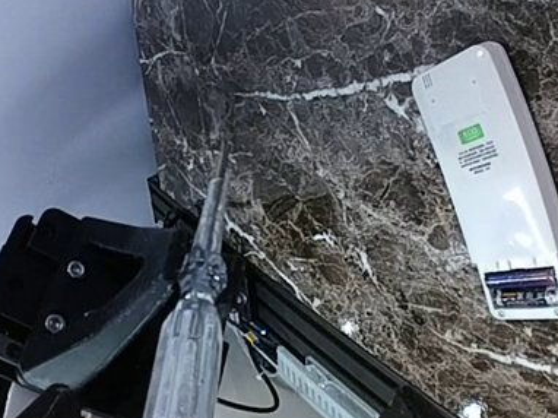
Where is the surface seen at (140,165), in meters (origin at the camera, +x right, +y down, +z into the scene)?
(-0.207, -0.064, 0.732)

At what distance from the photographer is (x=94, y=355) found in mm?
137

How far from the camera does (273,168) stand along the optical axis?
1.409 ft

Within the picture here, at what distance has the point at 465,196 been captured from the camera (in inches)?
9.53

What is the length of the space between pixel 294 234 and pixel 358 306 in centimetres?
8.9

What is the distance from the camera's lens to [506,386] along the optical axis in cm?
27.3

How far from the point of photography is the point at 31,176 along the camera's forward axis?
64.3 centimetres

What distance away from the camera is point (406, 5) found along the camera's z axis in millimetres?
251

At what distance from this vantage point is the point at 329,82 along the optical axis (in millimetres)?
330

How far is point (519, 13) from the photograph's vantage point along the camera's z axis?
0.20 metres

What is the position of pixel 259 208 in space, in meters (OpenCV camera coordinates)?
(-0.019, -0.001, 0.473)

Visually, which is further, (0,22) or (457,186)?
(0,22)

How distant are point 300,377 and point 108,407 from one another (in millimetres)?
367

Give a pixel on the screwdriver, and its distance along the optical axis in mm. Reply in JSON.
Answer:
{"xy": [187, 364], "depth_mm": 98}

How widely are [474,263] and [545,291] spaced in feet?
0.19

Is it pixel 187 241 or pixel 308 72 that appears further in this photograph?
pixel 308 72

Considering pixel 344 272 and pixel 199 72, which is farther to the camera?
pixel 199 72

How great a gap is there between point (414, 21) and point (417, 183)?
0.10m
